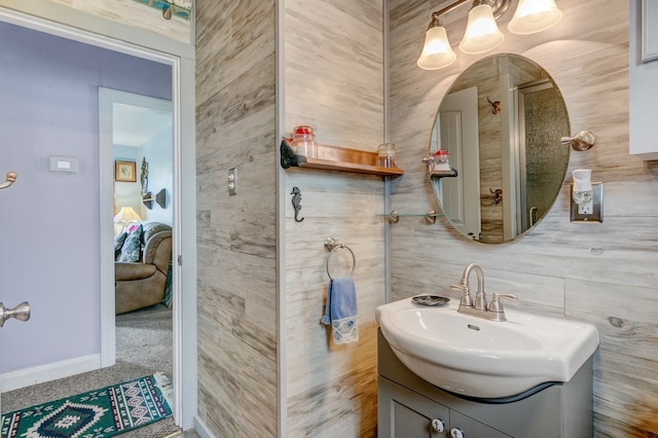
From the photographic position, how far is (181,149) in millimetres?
1895

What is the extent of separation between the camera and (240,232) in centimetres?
154

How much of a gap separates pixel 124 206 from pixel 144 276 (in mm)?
2902

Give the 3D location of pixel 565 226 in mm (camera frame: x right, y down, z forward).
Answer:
(798, 26, 1111)

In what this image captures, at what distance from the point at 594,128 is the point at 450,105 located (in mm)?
530

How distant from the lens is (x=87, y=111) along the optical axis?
2533 mm

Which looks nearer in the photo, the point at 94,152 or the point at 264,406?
the point at 264,406

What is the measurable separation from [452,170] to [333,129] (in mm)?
547

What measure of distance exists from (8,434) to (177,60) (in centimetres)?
227

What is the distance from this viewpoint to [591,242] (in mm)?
1055

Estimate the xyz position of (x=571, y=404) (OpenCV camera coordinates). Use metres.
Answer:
(0.64, 0.49, 0.88)

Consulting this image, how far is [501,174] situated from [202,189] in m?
1.52

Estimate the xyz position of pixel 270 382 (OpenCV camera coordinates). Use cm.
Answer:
(-23, 66, 132)

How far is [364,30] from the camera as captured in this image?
5.16 feet

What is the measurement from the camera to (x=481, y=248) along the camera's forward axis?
1331 mm

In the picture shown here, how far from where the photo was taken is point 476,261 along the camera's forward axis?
4.40 feet

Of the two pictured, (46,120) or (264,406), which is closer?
(264,406)

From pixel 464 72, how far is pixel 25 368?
3.31 meters

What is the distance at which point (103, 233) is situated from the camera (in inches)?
101

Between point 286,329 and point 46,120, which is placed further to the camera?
point 46,120

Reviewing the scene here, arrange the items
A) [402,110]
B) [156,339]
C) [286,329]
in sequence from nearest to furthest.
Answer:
1. [286,329]
2. [402,110]
3. [156,339]

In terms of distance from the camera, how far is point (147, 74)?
8.93 ft

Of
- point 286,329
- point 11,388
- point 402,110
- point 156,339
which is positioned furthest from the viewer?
point 156,339
